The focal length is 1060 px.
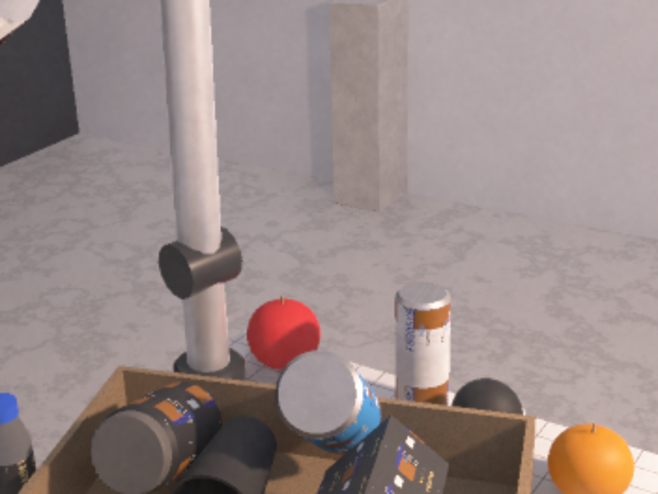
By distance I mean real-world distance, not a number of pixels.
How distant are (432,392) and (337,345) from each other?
6.096 ft

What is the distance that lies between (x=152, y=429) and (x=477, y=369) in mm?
2009

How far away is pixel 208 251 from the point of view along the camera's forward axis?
105.2 centimetres

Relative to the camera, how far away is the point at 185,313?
1.09 meters

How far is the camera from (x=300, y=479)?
3.253ft

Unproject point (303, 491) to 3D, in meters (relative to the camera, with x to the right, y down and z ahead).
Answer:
(-0.024, 0.225, 0.976)

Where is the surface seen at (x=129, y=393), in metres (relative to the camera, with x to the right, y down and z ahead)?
(-0.200, 0.148, 1.046)

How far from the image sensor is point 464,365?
2.81 m

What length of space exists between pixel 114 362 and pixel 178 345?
7.39 inches

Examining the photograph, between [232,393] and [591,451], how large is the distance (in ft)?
1.07

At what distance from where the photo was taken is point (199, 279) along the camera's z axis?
104.4cm

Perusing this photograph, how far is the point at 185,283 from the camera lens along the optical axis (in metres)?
1.05

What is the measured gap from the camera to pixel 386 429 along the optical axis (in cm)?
87.8

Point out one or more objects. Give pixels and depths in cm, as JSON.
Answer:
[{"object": "jar", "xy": [154, 438], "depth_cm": 86.0}, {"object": "can", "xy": [421, 343], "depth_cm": 104.0}]

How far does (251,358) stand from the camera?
1.20 m
